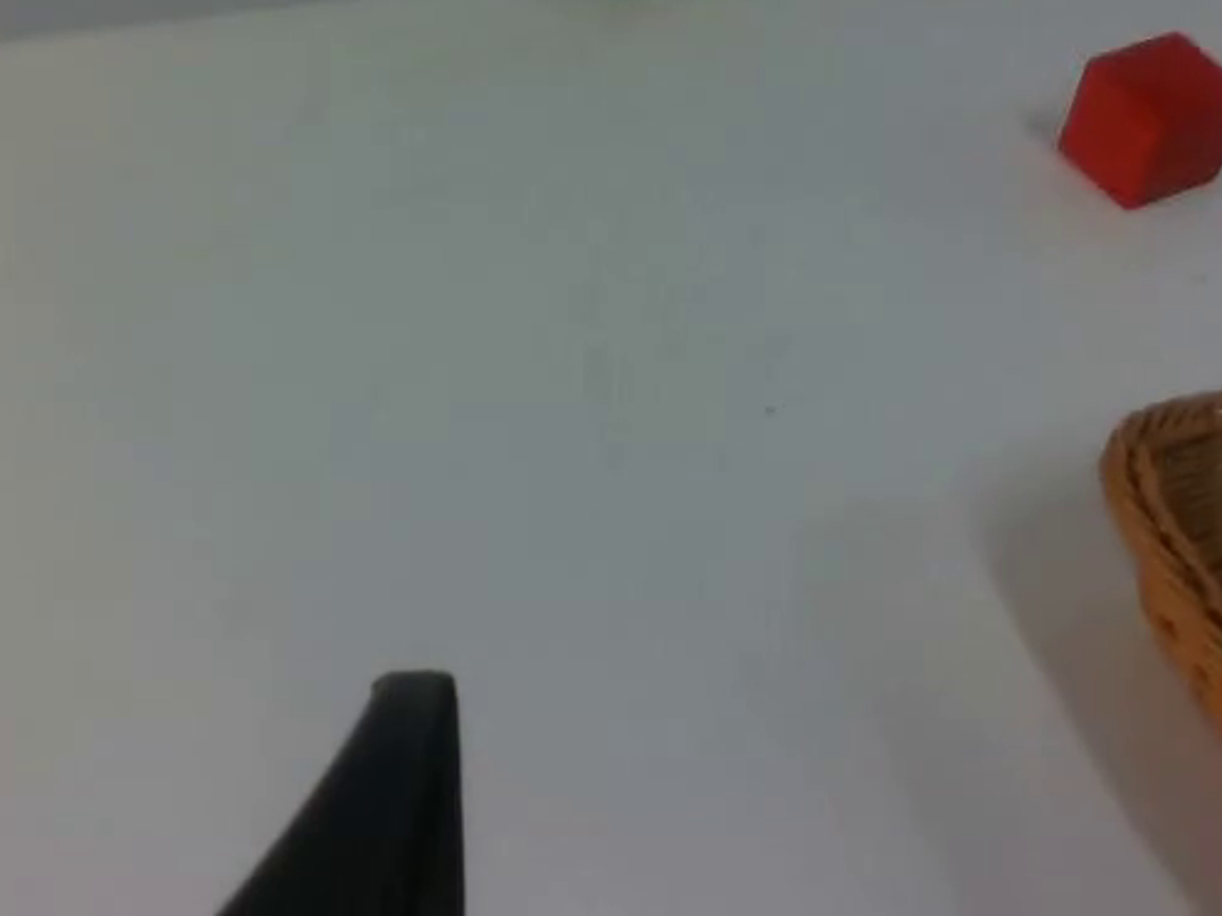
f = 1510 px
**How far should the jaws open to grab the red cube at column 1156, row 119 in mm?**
About 76 millimetres.

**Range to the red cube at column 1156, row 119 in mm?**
About 619 millimetres.

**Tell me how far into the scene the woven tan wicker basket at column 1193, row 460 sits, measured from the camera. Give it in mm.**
About 495 millimetres.

